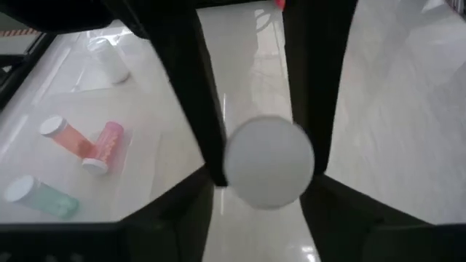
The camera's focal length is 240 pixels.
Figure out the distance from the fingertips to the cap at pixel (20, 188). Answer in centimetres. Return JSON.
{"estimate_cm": 22.6}

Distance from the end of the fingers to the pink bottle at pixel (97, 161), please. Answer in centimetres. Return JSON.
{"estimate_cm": 22.5}

